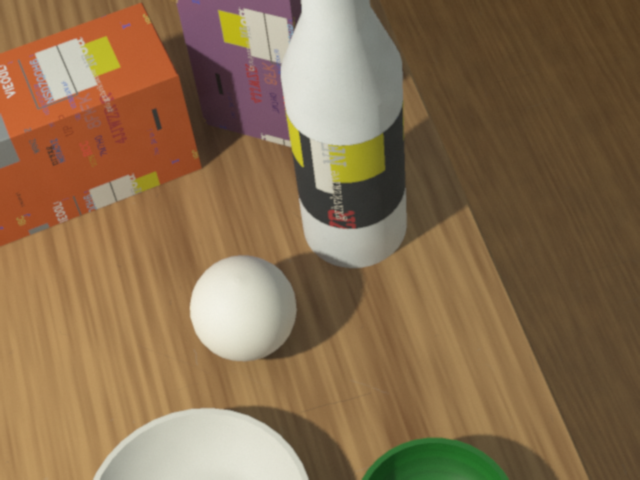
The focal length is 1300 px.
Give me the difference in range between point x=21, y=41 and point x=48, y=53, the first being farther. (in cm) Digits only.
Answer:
12.6
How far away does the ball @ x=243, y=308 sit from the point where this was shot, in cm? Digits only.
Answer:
66.7
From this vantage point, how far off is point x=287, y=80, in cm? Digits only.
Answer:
63.0
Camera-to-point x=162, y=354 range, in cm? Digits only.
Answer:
71.6
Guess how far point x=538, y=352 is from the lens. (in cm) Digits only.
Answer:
170.1
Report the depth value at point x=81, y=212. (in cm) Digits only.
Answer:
76.9
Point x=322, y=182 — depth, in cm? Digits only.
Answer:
67.3
